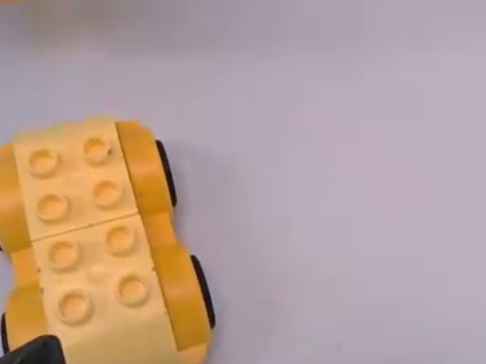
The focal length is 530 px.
<question>gap between jaw tips and the black wheel at (196, 264)? A rough figure will do.</question>
<answer>Approx. 9 cm.</answer>
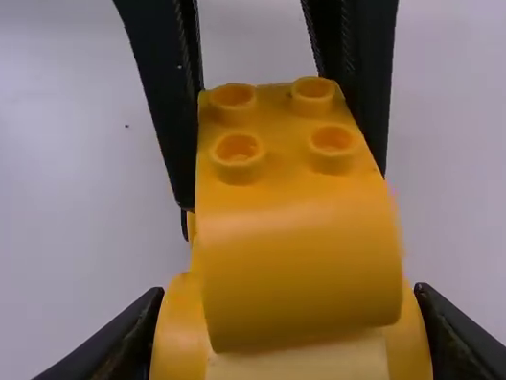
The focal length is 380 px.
<question>gap between jaw tips and the yellow plastic brick at (297, 225)? A rough figure will do.</question>
<answer>Approx. 4 cm.</answer>
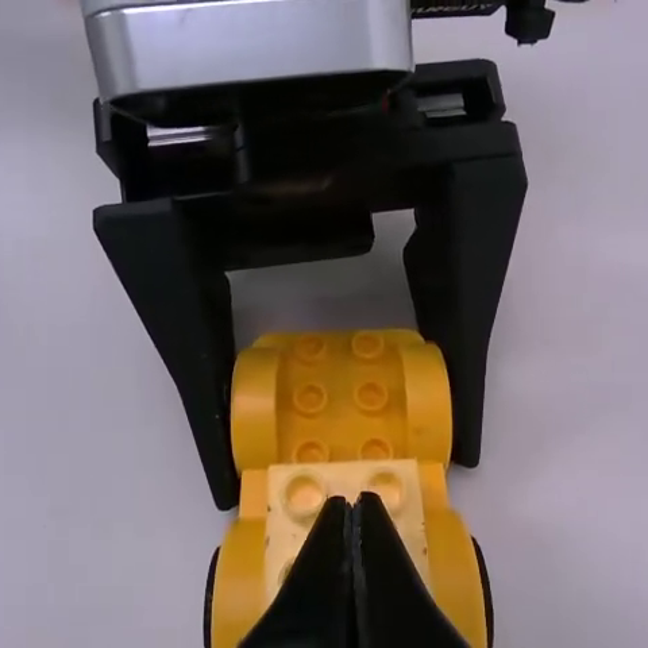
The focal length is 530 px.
<question>gap between jaw tips and the studded yellow block at (363, 394)? A rough figure will do.</question>
<answer>Approx. 5 cm.</answer>
